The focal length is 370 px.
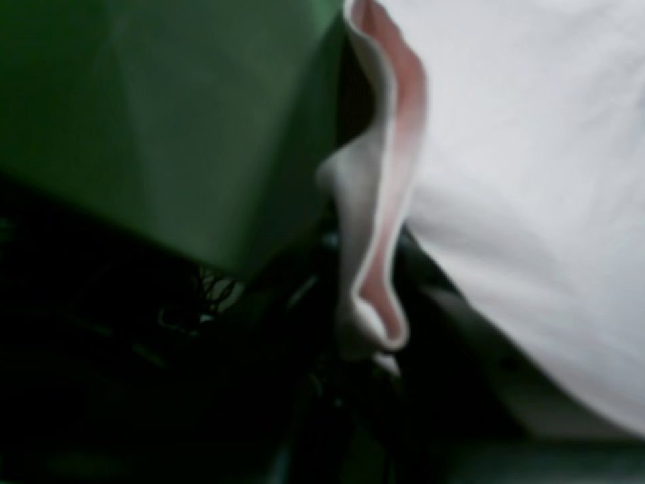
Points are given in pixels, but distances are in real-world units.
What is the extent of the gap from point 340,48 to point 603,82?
0.740ft

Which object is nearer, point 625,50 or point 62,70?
point 62,70

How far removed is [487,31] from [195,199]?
24.4 cm

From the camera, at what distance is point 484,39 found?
0.265 metres

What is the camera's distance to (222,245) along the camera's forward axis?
228 mm

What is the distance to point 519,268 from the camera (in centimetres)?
24.7

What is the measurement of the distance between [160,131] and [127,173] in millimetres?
32

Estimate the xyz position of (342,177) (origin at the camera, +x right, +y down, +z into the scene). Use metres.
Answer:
(0.006, -0.020, 0.111)

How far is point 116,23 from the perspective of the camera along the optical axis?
225 millimetres

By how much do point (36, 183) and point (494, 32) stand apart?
0.316 m

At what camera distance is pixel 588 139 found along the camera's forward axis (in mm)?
279

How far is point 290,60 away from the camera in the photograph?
245 mm

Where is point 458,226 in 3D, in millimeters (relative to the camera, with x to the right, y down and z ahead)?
(90, -10, 234)

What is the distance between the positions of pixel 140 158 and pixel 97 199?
0.033 m

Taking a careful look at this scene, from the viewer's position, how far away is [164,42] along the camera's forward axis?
230mm

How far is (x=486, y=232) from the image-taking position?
240 millimetres

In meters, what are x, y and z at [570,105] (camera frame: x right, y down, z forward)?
(0.198, -0.110, 0.276)

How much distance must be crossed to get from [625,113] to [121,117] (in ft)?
1.259

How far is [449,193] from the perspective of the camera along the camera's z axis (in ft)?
0.772
